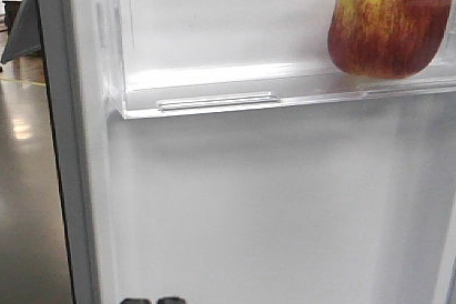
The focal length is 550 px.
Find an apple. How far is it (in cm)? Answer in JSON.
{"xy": [388, 24], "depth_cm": 34.0}
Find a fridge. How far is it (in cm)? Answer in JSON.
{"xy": [322, 206], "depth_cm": 48.3}
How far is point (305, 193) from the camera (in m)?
0.474
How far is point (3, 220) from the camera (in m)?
2.683
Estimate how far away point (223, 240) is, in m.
0.478
